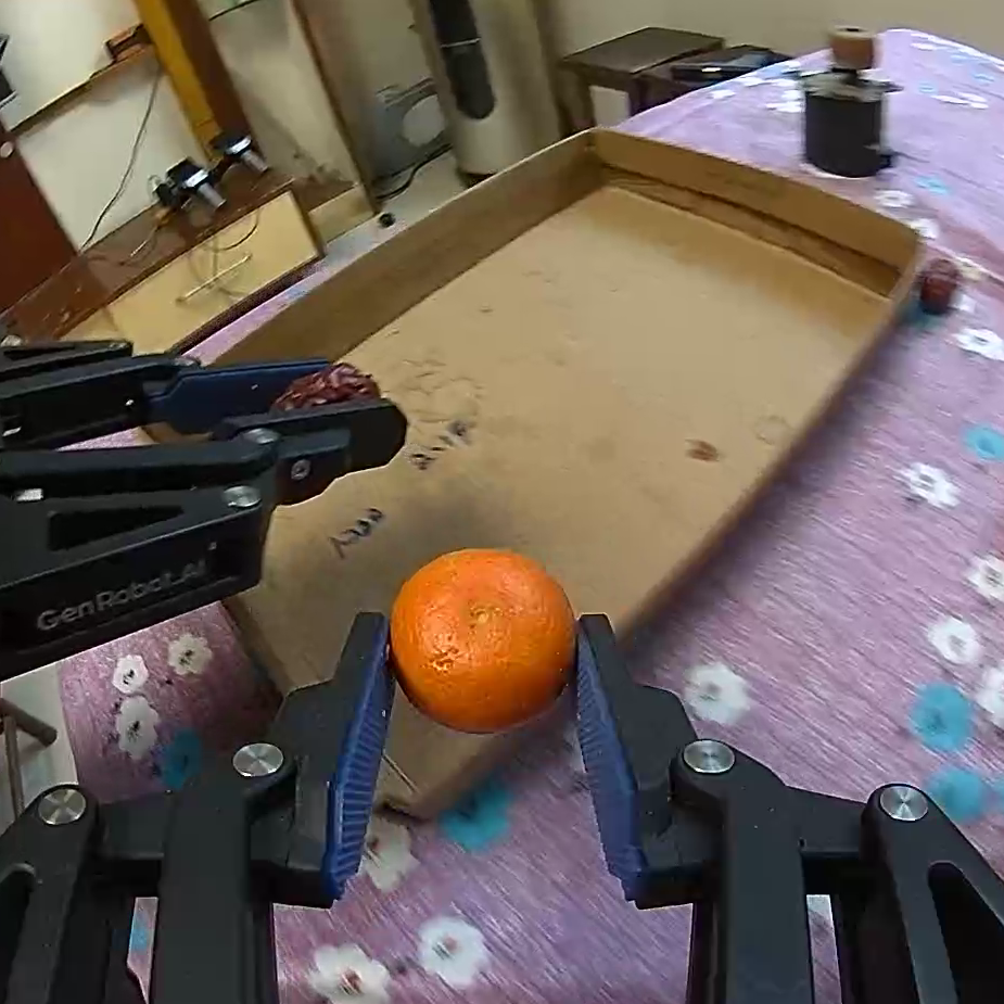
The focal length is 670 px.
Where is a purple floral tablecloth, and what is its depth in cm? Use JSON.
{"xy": [605, 980], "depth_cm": 13.3}
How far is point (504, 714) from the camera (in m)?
0.10
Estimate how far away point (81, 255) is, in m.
1.75
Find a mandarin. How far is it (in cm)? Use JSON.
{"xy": [482, 637], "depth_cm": 10.4}
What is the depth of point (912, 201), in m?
0.31
